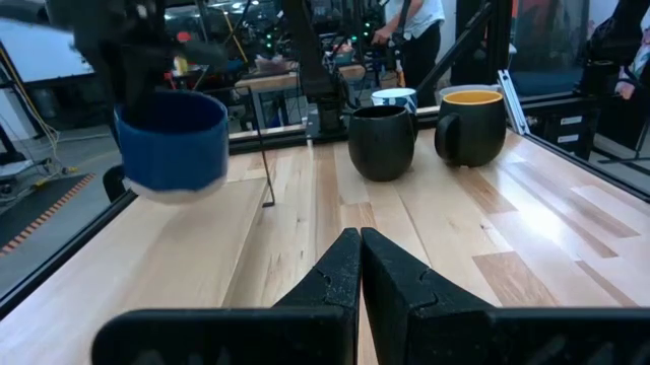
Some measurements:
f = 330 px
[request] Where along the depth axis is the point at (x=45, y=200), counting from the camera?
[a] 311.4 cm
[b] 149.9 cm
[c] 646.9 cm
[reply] a
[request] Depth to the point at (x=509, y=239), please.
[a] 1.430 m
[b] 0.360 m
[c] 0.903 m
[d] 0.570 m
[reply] b
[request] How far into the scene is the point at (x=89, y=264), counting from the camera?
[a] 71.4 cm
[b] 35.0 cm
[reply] b
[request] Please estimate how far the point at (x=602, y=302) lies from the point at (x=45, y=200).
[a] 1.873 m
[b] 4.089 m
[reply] b
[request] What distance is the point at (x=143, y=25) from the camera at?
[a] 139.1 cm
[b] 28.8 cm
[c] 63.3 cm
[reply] b
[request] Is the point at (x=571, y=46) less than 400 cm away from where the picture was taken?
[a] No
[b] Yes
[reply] b
